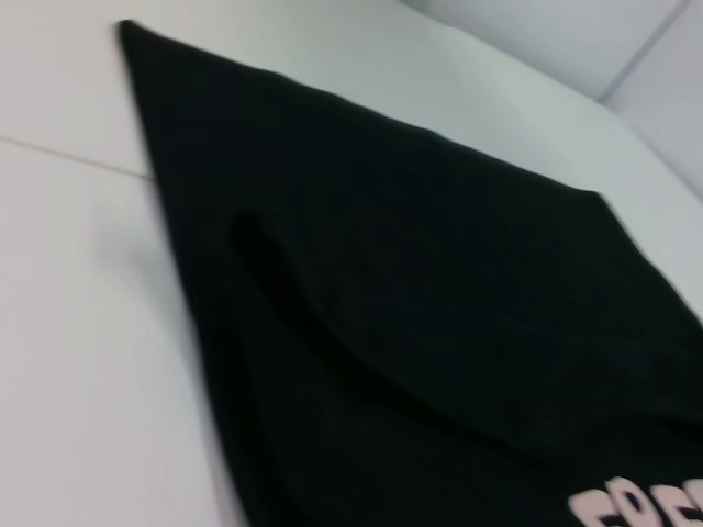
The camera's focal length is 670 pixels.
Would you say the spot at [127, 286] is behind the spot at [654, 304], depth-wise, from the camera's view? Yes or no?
No

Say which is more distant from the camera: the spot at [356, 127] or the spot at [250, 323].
The spot at [356, 127]

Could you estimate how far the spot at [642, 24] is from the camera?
1126 millimeters

